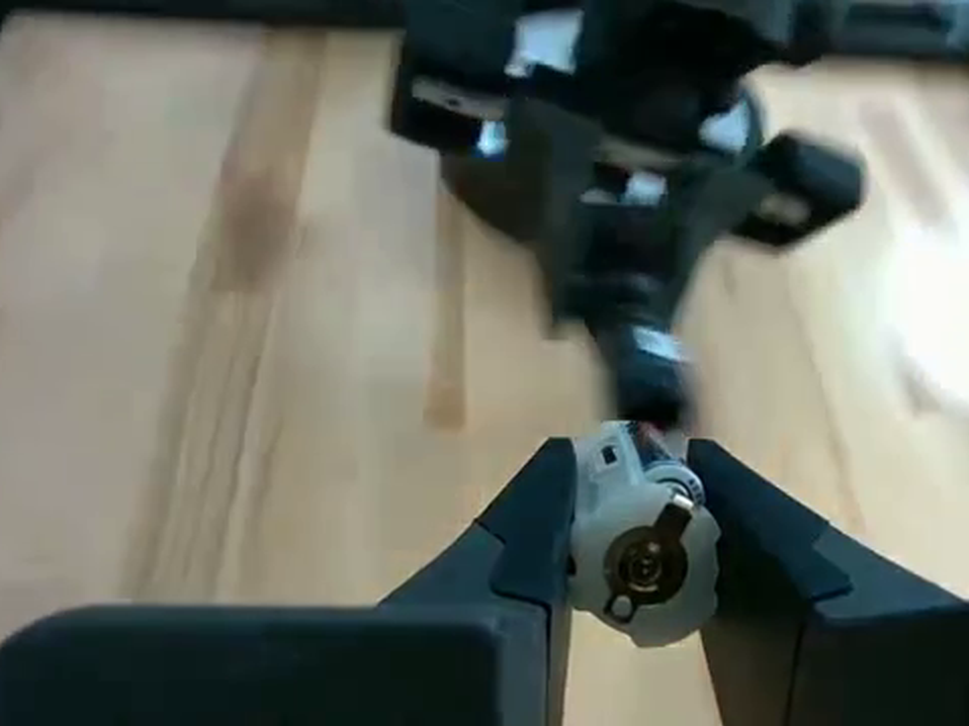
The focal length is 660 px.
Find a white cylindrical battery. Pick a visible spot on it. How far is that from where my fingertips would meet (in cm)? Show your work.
Where the fingertips would meet: pixel (645, 477), depth ≈ 10.9 cm
White cylindrical battery: pixel (636, 536), depth ≈ 8.2 cm
Ahead = object depth - fingertip depth = 8.2 - 10.9 = -2.7 cm
Right of the fingertips ≈ -0.4 cm
Down from the fingertips ≈ 0.3 cm
Straight-line distance = √(ahead² + right² + down²) = √((-2.7)² + (-0.4)² + 0.3²) = 2.7 cm
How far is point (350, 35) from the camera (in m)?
0.462
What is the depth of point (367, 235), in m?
0.364
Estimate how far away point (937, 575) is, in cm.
29.7
